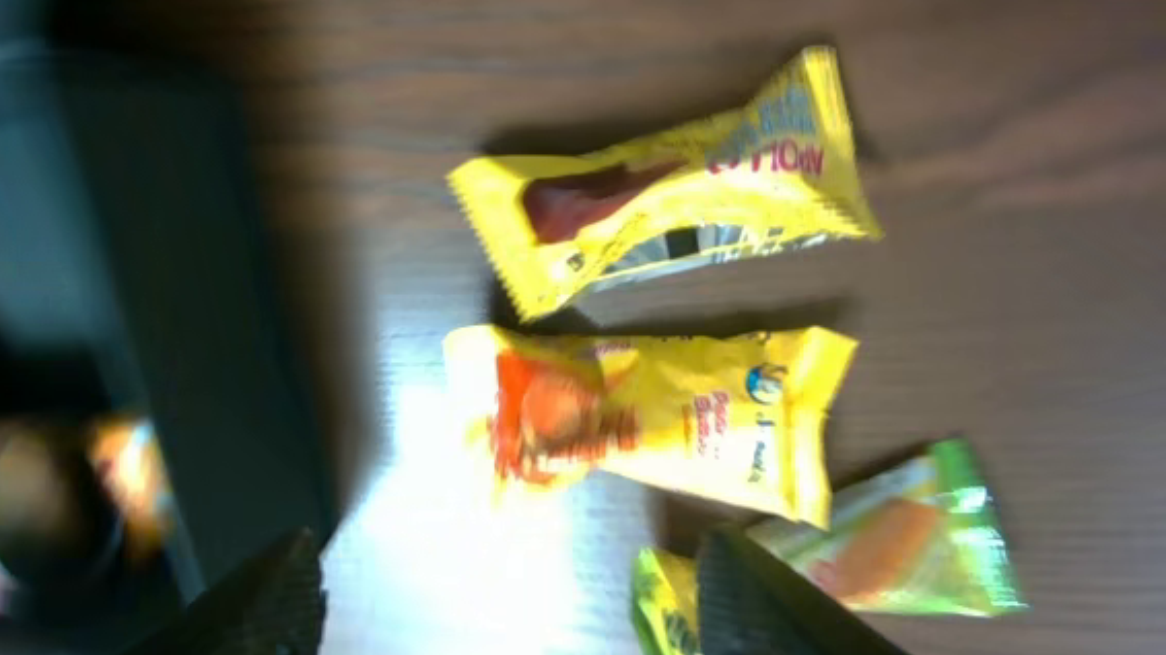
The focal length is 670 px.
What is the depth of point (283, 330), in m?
0.244
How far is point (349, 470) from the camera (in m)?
0.262
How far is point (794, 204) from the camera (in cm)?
17.5
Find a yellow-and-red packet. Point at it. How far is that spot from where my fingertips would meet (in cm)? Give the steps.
Where the fingertips would meet: at (499, 578), depth ≈ 9.5 cm
Yellow-and-red packet: at (742, 180), depth ≈ 17.3 cm
Forward = object depth − fingertip depth = 17.3 − 9.5 = 7.8 cm
Right of the fingertips ≈ 6.3 cm
Down from the fingertips ≈ -7.5 cm
Straight-line distance = √(forward² + right² + down²) = √(7.8² + 6.3² + (-7.5)²) = 12.5 cm
